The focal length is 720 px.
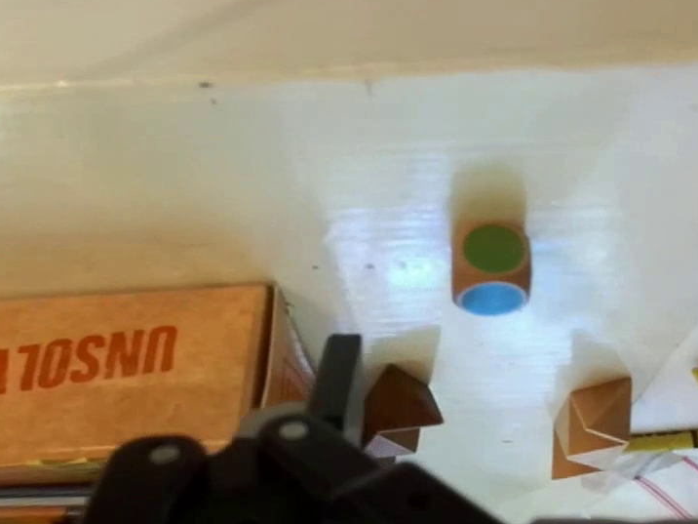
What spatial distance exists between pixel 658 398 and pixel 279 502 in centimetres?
21.3

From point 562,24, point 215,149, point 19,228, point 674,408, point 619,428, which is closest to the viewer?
point 562,24

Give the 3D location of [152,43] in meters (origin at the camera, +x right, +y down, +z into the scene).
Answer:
(-0.043, -0.048, 0.164)

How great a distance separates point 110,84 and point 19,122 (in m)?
0.026

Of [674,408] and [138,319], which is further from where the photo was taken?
[674,408]

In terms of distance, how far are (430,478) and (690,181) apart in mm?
118

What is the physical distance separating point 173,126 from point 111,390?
8.0 centimetres

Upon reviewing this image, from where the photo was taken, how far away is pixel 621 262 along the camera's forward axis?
0.660ft

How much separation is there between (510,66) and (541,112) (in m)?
0.015

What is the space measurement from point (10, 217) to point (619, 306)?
17.8cm

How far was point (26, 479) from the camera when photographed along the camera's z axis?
0.712ft

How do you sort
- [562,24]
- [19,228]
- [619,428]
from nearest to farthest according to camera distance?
1. [562,24]
2. [19,228]
3. [619,428]

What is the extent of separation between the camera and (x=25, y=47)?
16.9 centimetres

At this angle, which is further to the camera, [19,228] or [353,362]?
[19,228]

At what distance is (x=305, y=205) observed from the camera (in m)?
0.188

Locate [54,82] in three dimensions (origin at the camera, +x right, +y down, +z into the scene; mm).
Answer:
(-62, -38, 161)

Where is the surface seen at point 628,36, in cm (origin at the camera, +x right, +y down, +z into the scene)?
(5.8, -4.7, 14.6)

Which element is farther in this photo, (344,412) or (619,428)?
(619,428)

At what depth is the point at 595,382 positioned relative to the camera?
0.878 ft

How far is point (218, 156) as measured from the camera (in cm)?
17.5

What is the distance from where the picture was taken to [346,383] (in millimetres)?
133

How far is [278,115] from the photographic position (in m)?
0.163

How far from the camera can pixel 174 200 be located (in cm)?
18.9
